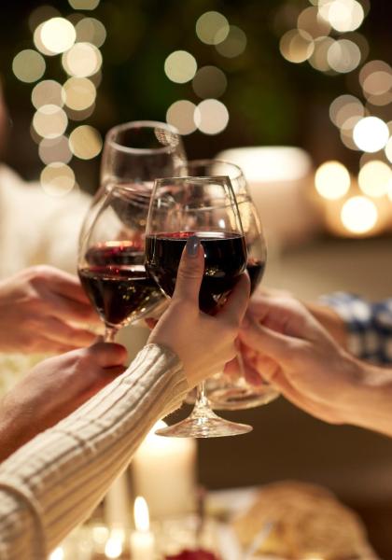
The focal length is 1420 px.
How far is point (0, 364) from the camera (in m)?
1.926
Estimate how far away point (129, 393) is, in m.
1.076
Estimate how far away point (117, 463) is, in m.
1.063
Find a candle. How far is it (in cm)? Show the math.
Position in the image: (165, 473)
Endpoints: (160, 421), (171, 514)
Size in pixels = √((171 - 160)² + (514 - 421)²) = 94 px
True size ≈ 10.9 cm
Distance from the camera = focal length · true size / size in pixels = 1420 · 10.9 / 94 = 164.7 cm
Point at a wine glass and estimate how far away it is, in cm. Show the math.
Position in the image: (220, 264)
Endpoints: (192, 178), (207, 436)
Size in pixels = √((207 - 192)² + (436 - 178)²) = 258 px
True size ≈ 21.5 cm
Distance from the camera = focal length · true size / size in pixels = 1420 · 21.5 / 258 = 118.3 cm
